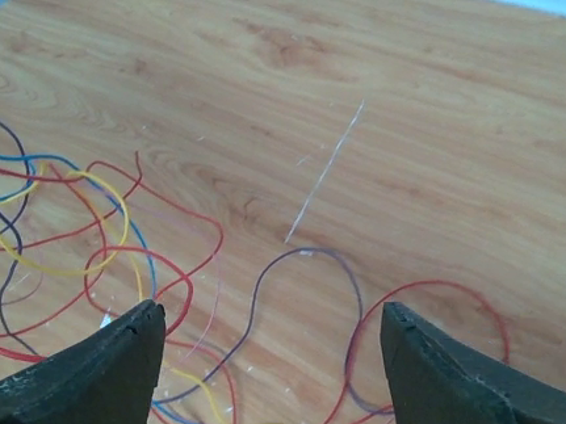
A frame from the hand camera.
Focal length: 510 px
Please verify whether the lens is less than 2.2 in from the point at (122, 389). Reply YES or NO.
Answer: NO
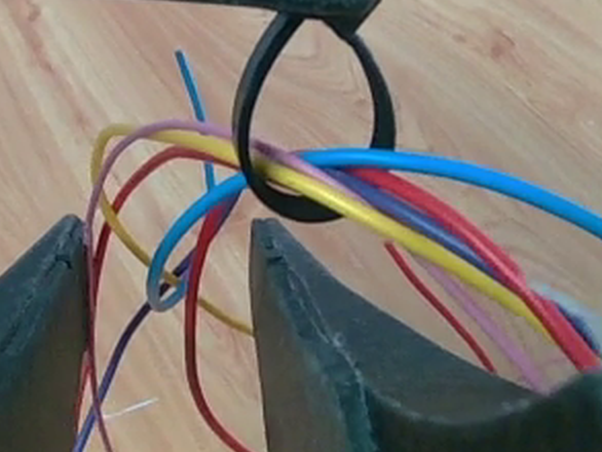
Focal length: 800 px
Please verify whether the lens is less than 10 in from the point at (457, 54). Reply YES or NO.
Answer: NO
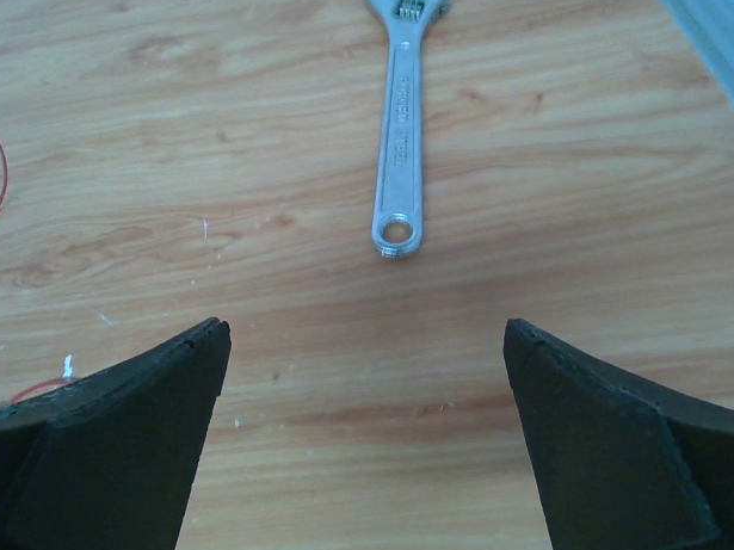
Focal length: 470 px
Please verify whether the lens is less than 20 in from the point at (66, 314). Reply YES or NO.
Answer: YES
